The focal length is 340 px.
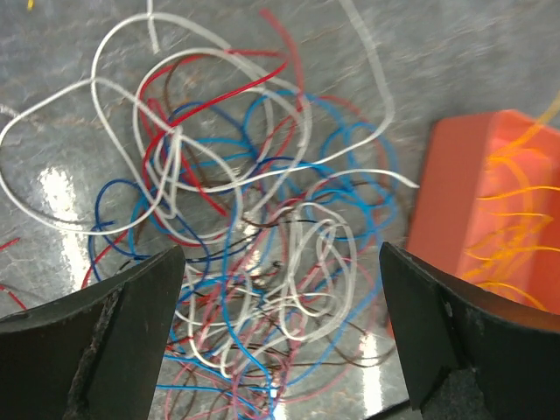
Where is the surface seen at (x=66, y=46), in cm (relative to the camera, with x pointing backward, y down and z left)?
(-18.8, -9.1, 12.1)

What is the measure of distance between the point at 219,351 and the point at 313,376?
9.4cm

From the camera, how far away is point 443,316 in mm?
90

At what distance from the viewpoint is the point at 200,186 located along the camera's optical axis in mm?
226

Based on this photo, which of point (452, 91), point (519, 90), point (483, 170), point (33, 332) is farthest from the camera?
point (519, 90)

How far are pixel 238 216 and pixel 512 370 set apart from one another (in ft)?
0.613

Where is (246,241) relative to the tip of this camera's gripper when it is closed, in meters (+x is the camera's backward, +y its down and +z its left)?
(-0.095, 0.003, 0.026)

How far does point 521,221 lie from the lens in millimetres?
354

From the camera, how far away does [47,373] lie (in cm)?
6.5

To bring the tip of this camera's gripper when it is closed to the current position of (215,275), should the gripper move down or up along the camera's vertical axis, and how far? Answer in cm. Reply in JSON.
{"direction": "down", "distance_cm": 2.6}

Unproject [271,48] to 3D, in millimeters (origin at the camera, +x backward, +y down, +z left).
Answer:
(-231, -110, 9)

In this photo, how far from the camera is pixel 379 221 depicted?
28.7 cm

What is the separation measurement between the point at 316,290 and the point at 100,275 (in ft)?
0.508

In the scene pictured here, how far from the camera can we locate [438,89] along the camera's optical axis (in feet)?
0.948

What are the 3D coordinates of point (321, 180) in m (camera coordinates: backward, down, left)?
(-0.259, -0.023, -0.028)

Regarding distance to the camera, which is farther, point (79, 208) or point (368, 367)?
point (368, 367)

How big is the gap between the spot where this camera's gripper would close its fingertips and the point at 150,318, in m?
0.059

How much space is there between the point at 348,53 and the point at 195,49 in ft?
0.366

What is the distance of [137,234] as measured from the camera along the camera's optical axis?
0.712 ft

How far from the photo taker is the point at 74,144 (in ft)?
0.647

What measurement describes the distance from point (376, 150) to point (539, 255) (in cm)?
23.7

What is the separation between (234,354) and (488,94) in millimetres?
316

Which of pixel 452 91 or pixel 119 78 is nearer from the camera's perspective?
pixel 119 78

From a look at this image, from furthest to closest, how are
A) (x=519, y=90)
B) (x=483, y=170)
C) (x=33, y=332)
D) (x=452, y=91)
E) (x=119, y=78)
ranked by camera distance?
1. (x=519, y=90)
2. (x=452, y=91)
3. (x=483, y=170)
4. (x=119, y=78)
5. (x=33, y=332)

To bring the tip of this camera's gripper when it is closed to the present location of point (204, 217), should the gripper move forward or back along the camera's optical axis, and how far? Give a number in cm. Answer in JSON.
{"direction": "forward", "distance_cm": 8.1}

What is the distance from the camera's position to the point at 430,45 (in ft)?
0.915

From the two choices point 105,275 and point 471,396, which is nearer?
point 471,396
